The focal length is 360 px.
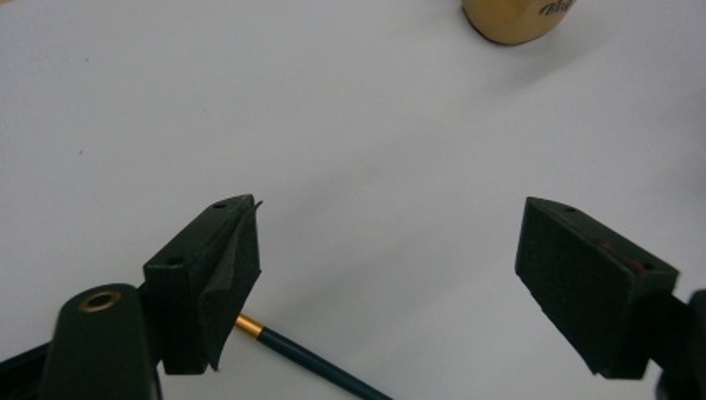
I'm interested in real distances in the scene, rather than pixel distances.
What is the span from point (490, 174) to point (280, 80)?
154 mm

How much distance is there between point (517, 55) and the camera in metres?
0.280

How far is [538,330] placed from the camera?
19.4 cm

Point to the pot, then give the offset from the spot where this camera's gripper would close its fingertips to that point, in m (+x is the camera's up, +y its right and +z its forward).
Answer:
(515, 20), offset (0.137, 0.107, 0.145)

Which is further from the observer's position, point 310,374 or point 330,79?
point 330,79

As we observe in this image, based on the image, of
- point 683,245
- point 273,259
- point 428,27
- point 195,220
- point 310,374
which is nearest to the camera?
point 195,220

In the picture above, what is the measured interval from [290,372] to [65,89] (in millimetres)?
224

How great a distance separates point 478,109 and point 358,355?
0.181m

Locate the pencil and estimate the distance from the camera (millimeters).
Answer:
(317, 359), 175 millimeters

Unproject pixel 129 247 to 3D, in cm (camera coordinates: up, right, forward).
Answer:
(-2.5, -12.0, 19.1)

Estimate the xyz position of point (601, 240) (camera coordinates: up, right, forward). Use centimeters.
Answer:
(-0.8, 5.1, 7.4)

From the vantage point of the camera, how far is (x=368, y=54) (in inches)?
10.48

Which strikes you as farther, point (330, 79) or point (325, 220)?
point (330, 79)

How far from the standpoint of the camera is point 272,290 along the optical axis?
190mm

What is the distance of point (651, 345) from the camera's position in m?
0.067

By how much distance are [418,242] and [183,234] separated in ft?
0.499

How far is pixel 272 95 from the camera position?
9.53 inches

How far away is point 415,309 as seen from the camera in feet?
0.632

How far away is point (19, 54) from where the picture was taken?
0.236m
